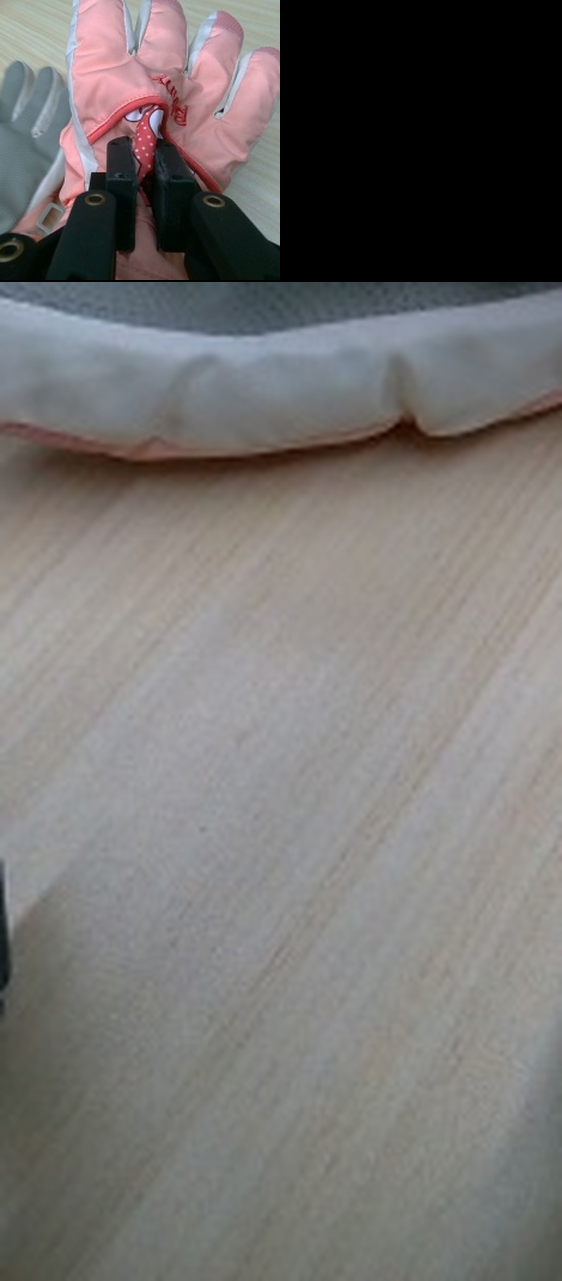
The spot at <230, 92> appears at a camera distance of 15.0 centimeters.
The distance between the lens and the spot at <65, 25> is 27.6 centimeters.
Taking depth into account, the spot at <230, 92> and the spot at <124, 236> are 10.7 centimeters apart.
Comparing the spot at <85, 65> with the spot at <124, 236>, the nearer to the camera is the spot at <124, 236>.
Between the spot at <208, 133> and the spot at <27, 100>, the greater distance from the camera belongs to the spot at <27, 100>.
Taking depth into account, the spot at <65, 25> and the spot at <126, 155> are 24.0 centimeters apart.
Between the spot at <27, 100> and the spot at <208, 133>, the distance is 14.8 centimeters.
